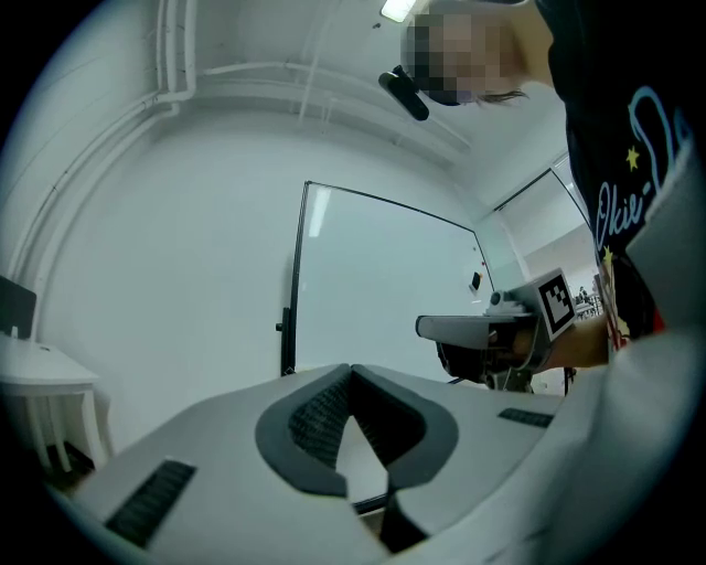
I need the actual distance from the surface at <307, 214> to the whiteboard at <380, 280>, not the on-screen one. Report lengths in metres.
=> 0.367
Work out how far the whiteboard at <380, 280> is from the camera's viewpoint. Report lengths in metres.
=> 0.601
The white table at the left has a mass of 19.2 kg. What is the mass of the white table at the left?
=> The white table at the left has a mass of 19.2 kg.
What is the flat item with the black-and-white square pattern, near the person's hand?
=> It is a square marker tag, like those used for visual tracking, fixed to a hand-held device.
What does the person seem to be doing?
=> The person seems to be handling gripper devices, perhaps to record a demonstration, though no object is being gripped in view.
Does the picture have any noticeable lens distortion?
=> Yes, it has a strong fisheye look, with curved lines and dark rounded corners.
